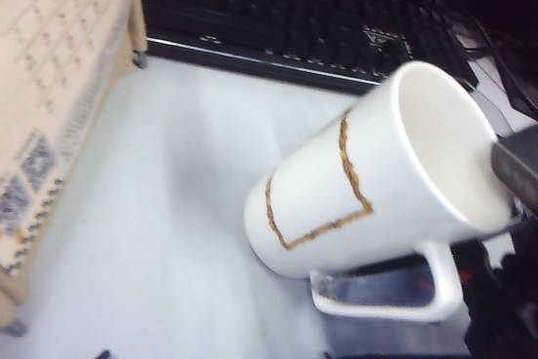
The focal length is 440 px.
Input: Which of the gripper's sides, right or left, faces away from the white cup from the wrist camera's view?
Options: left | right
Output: left
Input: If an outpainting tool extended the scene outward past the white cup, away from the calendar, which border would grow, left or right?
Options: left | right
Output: right
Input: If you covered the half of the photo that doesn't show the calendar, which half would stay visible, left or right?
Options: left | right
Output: left
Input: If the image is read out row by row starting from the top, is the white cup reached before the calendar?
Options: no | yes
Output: no
